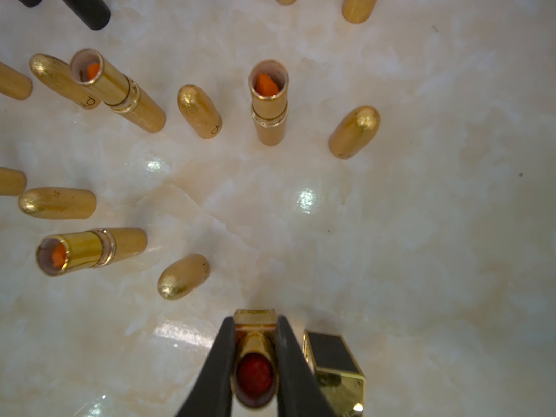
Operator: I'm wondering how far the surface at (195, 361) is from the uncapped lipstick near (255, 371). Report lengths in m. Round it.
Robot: 0.09 meters
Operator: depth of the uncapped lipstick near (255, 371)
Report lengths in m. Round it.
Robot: 0.08 meters
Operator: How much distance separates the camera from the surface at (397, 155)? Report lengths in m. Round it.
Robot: 0.15 meters
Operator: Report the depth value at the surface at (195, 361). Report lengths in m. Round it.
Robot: 0.15 meters
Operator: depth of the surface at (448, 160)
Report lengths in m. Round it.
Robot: 0.15 meters
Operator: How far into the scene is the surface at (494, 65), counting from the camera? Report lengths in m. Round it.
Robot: 0.16 meters
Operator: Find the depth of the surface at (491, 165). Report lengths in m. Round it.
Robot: 0.15 meters
